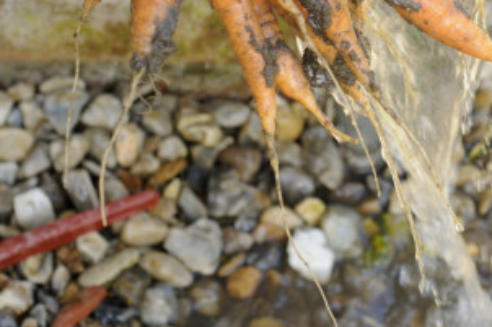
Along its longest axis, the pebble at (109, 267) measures 0.042 m.
